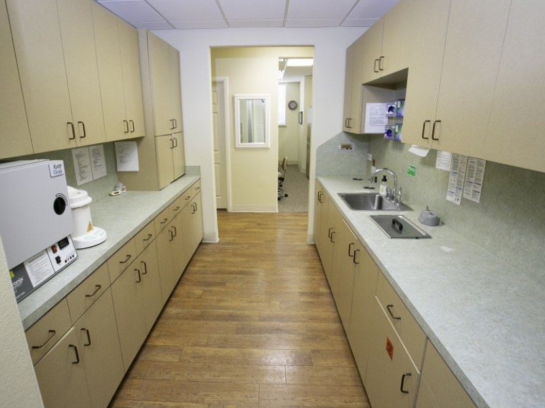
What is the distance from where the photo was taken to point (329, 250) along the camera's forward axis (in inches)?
117

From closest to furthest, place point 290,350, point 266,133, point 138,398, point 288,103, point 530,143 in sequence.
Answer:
point 530,143, point 138,398, point 290,350, point 266,133, point 288,103

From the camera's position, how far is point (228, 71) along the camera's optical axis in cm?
484

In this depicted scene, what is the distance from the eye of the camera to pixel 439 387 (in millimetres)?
1022

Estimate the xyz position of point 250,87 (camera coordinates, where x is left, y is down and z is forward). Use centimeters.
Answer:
(36, -185, 493)

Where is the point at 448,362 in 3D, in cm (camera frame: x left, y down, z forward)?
(-53, 48, 97)

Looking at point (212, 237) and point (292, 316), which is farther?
point (212, 237)

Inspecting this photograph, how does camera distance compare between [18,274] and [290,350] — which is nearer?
[18,274]

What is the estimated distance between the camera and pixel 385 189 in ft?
9.46

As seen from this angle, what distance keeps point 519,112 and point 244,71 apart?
4.34m

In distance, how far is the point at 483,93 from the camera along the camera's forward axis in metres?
1.28

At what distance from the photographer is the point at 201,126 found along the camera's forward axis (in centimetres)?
369

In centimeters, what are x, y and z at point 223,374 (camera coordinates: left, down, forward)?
(32, 111, 202)

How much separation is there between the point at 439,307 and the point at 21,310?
1530mm

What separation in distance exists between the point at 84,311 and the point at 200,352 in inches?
40.1

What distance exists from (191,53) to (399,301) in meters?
3.36

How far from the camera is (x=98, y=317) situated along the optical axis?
5.10ft

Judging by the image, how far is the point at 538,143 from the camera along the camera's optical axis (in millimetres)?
1018

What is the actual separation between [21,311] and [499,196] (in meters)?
2.15

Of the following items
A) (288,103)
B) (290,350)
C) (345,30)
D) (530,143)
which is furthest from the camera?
(288,103)

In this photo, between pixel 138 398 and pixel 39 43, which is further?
pixel 138 398

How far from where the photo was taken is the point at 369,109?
119 inches

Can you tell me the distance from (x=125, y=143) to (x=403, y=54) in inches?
95.8
